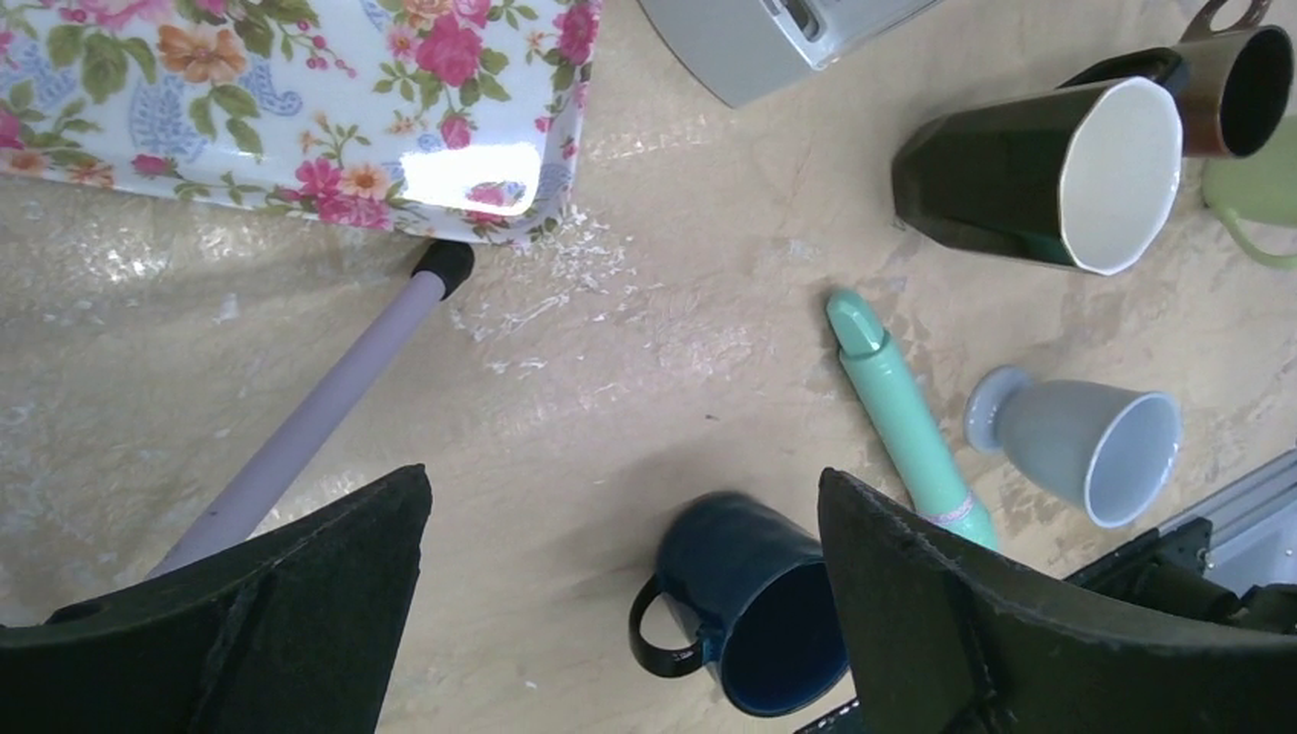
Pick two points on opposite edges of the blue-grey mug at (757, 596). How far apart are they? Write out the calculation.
Physical span ≈ 8.4 cm
Edges: (719, 681), (792, 523)
Span in the image = √((792 − 719)² + (681 − 523)²) = 174 px
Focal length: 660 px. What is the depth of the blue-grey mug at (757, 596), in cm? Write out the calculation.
Depth = focal length × physical span ÷ span in the image = 660 × 8.4 ÷ 174 = 31.9 cm
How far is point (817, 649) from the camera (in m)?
0.353
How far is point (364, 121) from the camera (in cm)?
25.6
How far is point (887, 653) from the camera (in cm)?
10.4
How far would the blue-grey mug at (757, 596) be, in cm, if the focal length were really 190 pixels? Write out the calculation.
Depth = focal length × physical span ÷ span in the image = 190 × 8.4 ÷ 174 = 9.2 cm
